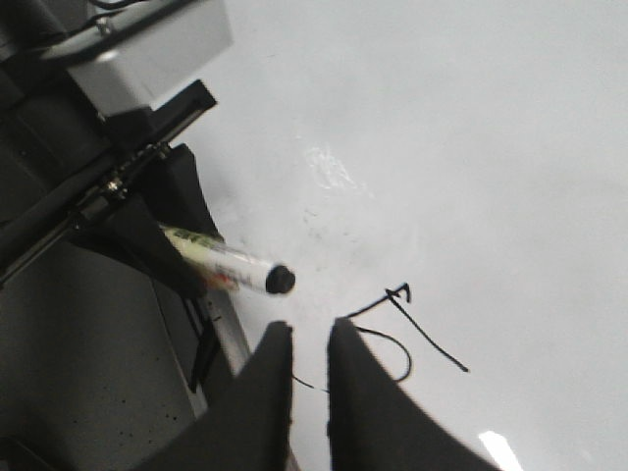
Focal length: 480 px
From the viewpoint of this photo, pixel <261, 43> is 43.3cm away.
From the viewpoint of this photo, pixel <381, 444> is 6.6cm away.
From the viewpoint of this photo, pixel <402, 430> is 7.0cm away.
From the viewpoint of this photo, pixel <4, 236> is 19.1cm away.
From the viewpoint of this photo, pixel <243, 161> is 40.7cm away.
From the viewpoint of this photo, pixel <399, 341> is 31.4cm away.
